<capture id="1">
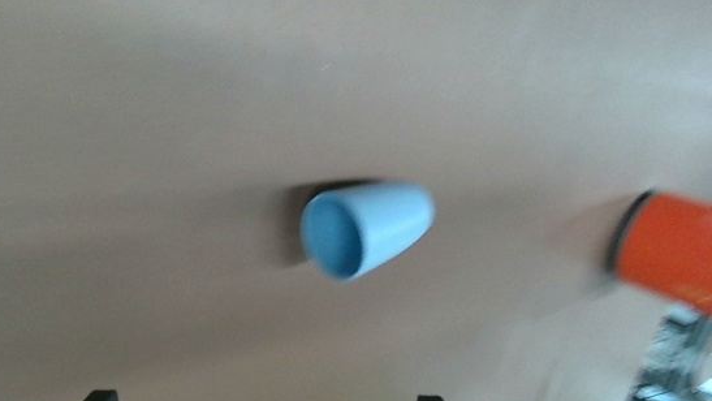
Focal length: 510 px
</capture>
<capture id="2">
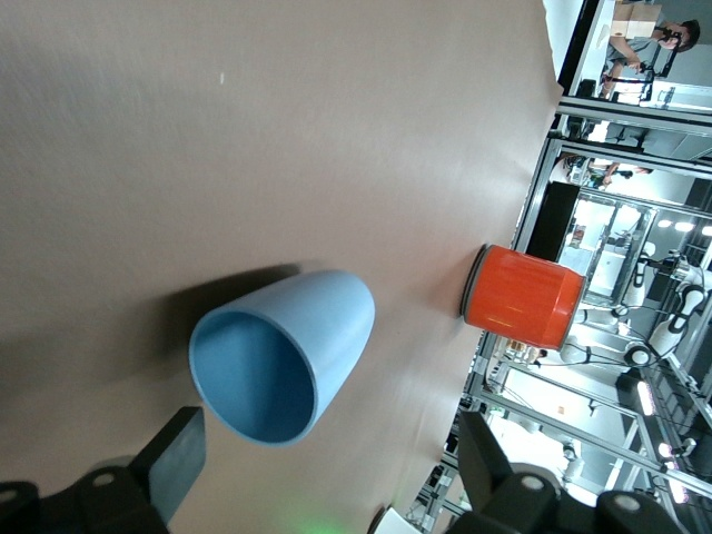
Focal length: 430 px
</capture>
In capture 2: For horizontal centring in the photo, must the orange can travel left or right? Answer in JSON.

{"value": "left"}

